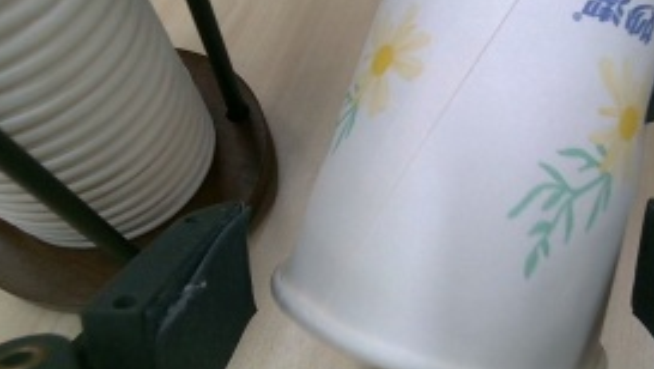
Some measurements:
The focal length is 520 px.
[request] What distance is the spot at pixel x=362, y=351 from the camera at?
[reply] About 8.0 cm
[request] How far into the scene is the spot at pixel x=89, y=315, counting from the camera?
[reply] About 6.7 cm
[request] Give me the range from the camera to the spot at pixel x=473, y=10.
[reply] About 7.9 cm
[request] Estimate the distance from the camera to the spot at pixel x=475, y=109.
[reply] About 7.7 cm
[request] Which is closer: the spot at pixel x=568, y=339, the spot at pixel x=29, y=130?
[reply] The spot at pixel x=568, y=339
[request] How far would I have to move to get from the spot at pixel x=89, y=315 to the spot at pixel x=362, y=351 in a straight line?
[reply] About 3.8 cm
